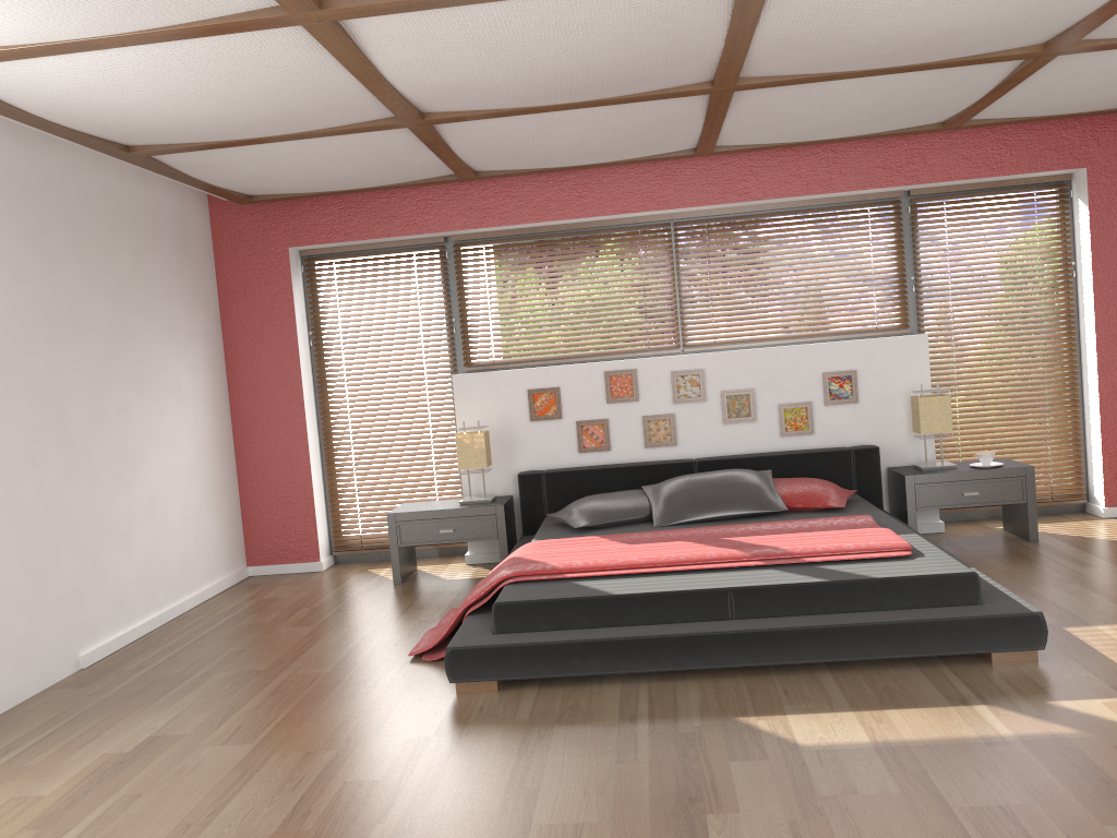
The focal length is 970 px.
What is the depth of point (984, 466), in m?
5.51
